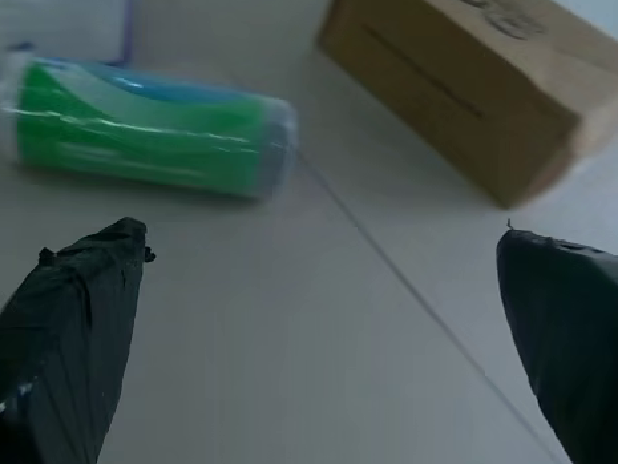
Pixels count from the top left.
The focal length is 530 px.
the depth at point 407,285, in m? 0.290 metres, roughly.
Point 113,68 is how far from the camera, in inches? Its depth is about 10.1 inches.
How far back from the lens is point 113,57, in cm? Maybe 32.3 centimetres.
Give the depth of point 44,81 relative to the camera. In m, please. It's roughly 0.238 metres from the lens.
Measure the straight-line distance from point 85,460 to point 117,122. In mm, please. Looks like 203 millimetres.
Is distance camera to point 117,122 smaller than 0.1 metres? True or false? False
